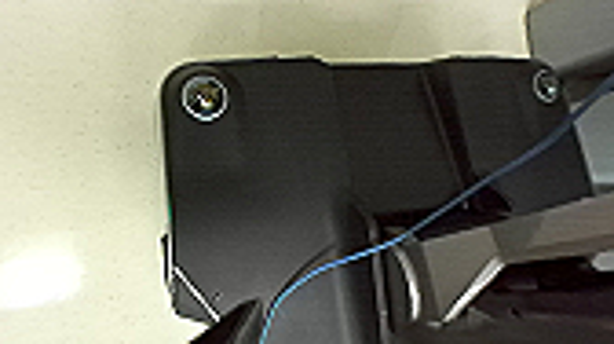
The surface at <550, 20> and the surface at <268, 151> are 0.92 meters apart.
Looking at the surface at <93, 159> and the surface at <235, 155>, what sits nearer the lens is the surface at <235, 155>.
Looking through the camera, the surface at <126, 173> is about 0.64 meters away.
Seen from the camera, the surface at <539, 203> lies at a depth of 0.50 meters.
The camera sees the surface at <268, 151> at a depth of 0.41 meters.
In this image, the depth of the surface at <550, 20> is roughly 0.88 meters.
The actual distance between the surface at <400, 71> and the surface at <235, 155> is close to 0.31 meters.
